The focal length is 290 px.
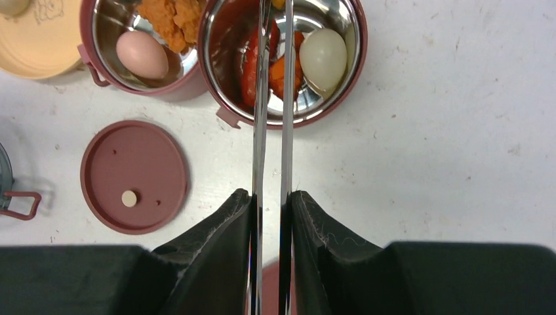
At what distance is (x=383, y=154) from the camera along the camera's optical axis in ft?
1.06

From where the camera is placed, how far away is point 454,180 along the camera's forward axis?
31.4 cm

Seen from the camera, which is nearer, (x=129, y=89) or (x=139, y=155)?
(x=129, y=89)

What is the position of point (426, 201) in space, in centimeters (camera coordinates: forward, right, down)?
(32.0, 17.0, 5.1)

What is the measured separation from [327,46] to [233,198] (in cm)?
21.1

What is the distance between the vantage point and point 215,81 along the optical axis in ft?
0.83

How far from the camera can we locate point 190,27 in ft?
0.99

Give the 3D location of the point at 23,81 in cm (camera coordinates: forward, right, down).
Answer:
(38.2, -34.2, -10.2)

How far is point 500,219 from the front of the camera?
0.31 metres

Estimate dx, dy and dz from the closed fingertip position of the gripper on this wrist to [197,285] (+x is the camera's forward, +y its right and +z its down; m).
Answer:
(-0.099, -0.011, 0.005)

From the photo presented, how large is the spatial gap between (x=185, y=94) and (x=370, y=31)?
219mm

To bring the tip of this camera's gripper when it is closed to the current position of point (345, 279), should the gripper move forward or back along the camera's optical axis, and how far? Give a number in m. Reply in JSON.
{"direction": "back", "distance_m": 0.102}

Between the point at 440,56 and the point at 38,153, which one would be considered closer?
the point at 440,56

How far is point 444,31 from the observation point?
0.997 feet

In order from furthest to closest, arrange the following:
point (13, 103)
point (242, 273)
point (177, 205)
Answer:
point (13, 103)
point (177, 205)
point (242, 273)

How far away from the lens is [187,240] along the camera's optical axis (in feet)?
0.26

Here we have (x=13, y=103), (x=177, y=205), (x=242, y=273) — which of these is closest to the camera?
(x=242, y=273)

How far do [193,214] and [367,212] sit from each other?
214 mm

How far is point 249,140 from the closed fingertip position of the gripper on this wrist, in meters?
0.20

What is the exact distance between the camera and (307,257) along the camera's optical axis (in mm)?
81

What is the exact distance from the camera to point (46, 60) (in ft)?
1.21

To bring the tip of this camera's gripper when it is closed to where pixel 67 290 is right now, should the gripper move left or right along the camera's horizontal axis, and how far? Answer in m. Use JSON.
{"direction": "left", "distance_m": 0.019}

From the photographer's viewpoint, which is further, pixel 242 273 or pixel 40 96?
pixel 40 96

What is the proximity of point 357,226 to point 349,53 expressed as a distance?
19.3 centimetres

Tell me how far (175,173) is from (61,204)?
0.18 m

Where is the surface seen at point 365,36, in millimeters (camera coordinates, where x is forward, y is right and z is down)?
(228, 72, -97)

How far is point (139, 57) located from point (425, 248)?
0.35 meters
